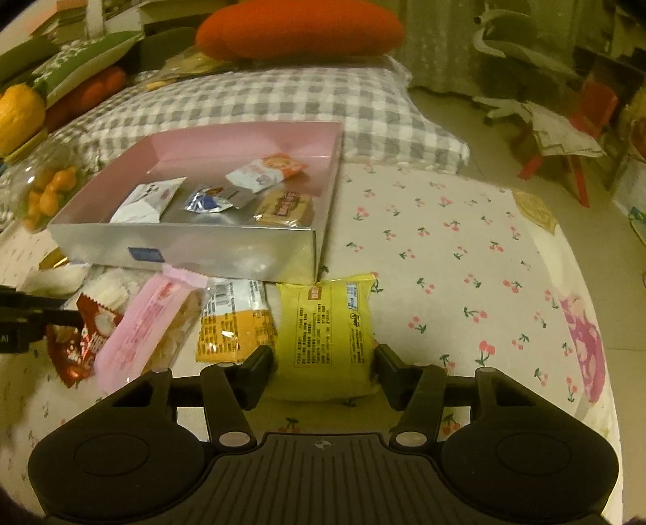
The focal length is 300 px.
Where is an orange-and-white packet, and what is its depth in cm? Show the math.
Position in the image: (234, 323)
Opposite edges: (200, 321), (273, 321)
Size in pixels = 273 - 200 = 73 px
Physical size ≈ 4.6 cm
Depth = focal length × physical size / size in pixels = 300 × 4.6 / 73 = 18.9 cm
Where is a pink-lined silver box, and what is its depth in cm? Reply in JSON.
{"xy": [194, 246], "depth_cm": 18.0}
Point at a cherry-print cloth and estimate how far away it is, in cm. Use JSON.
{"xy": [464, 250], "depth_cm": 22.5}
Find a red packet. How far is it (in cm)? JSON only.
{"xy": [85, 340], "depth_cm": 14.3}
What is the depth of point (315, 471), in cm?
4.8
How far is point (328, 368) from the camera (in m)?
0.127
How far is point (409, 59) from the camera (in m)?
1.425
